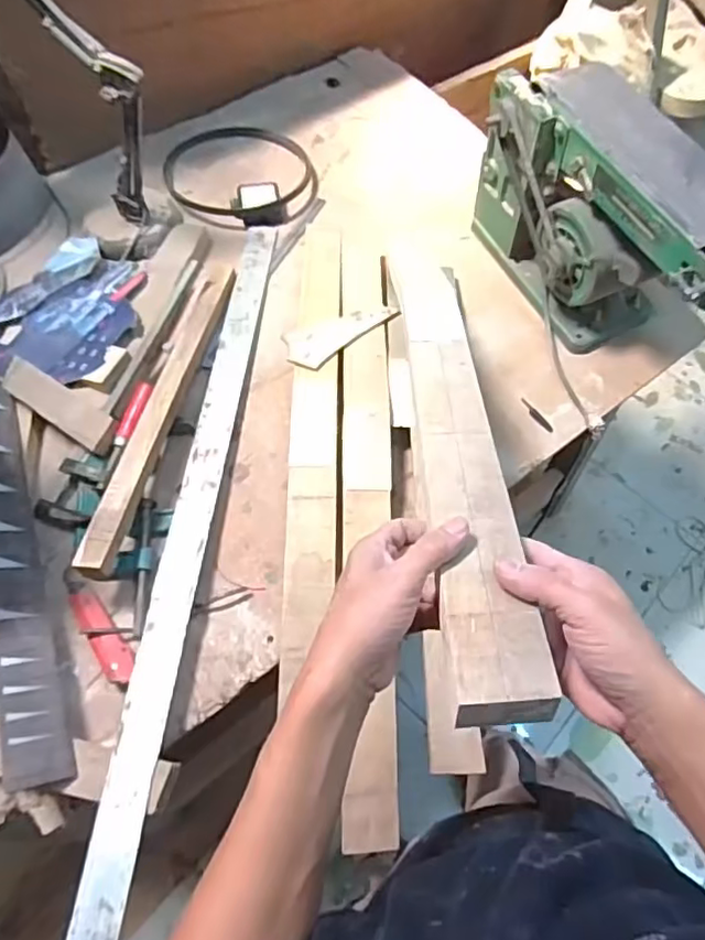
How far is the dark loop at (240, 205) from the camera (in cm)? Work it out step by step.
Opposite edges: (166, 156), (316, 195)
Real size ≈ 26.2 cm
Size in pixels = √((316 - 166)² + (195 - 156)²) = 155 px
Focal length ≈ 630 px
Distance from the camera = focal length × real size / size in pixels = 630 × 26.2 / 155 = 106.5 cm
